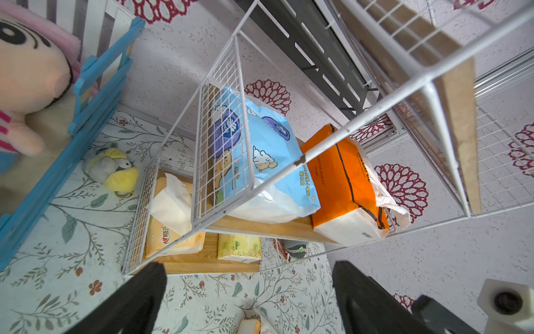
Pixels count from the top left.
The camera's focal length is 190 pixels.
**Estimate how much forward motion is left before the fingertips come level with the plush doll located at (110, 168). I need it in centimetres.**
Still 20.9 cm.

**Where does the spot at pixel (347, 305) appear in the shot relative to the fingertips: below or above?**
In the shot, the spot at pixel (347, 305) is below the fingertips.

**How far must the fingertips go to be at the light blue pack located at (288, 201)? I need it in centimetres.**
Close to 8.5 cm.

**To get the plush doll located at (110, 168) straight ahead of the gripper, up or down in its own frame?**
You'd move down.

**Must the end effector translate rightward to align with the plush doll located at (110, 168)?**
No.

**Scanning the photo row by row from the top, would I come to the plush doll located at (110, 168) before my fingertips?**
Yes.

